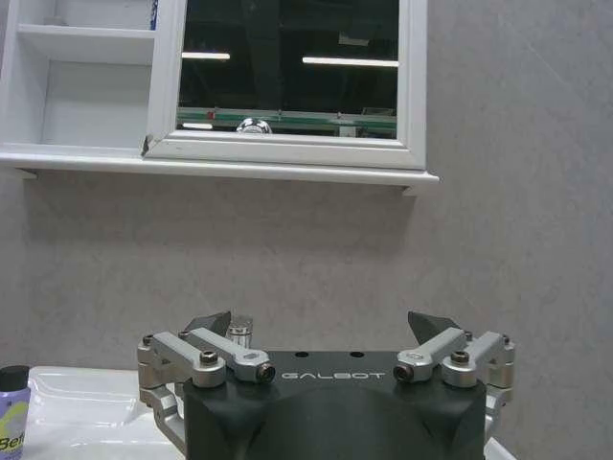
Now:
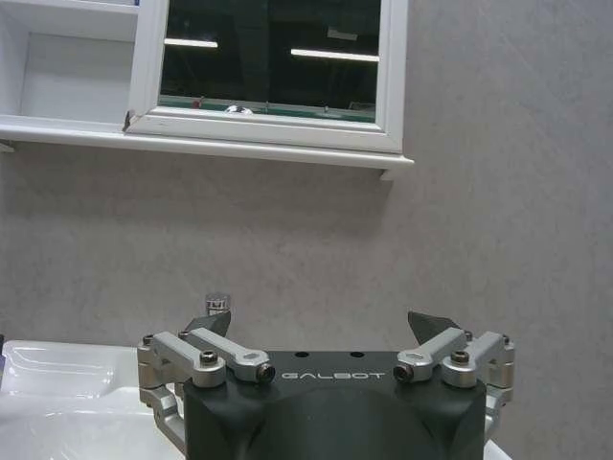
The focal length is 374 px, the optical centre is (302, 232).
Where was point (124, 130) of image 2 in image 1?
[143, 155]
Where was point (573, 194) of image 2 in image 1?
[607, 203]
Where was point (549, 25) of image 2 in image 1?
[575, 28]
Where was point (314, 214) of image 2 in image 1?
[335, 232]
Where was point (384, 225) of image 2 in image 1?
[407, 242]
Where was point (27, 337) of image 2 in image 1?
[51, 363]
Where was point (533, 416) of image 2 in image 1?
[573, 440]
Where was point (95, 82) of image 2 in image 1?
[113, 107]
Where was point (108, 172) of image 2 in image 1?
[127, 196]
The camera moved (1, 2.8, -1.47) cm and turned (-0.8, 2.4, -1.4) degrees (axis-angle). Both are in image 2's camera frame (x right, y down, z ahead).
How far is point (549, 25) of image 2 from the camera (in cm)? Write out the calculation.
Same point in image 1: (575, 28)
Lens distortion: small
With the camera's turn undone = (575, 28) rotated by (0.8, -2.4, 1.4) degrees = (558, 34)
Disparity in x = 558 - 549 = 9 px, too small to triangulate
Estimated depth ~ 79.4 cm
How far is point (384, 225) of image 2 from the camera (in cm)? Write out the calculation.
Same point in image 1: (407, 242)
Lens distortion: small
With the camera's turn undone = (407, 242) rotated by (0.8, -2.4, 1.4) degrees = (390, 239)
Disparity in y = 239 - 225 = 14 px
Pixels from centre = 239 - 232 = 7 px
Depth = (focal length * move down - pixels from centre * move ahead) / disparity = (374 * 2.8 - 7 * (-1.47)) / 14 = (1047.2 - (-10.29)) / 14 = 1057.49 / 14 = 75.5 cm
